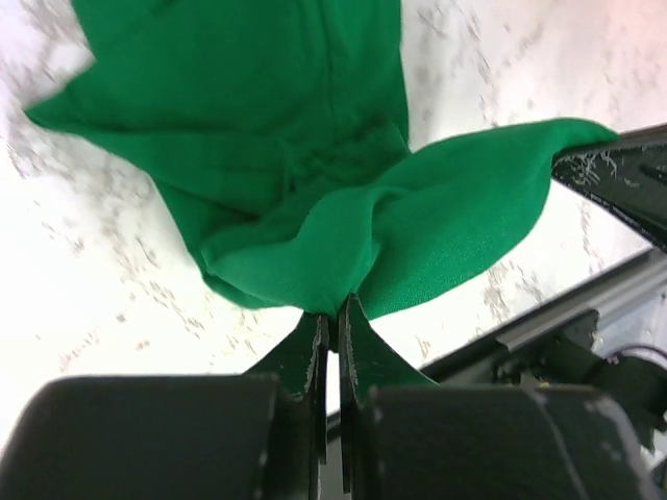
Please estimate how far the spot at (42, 107) lies from the spot at (62, 301). Give it in centimetres. Just the number.
=> 11.1
Seen from the camera, which is farther off, the spot at (42, 107) or the spot at (197, 313)?
=> spot at (197, 313)
Can you tell how far the spot at (583, 234) is from the camera (centimetres)? Just the number.
=> 49.8
Could you figure out which of the spot at (3, 385) and the spot at (409, 47) is farther away?
=> spot at (409, 47)
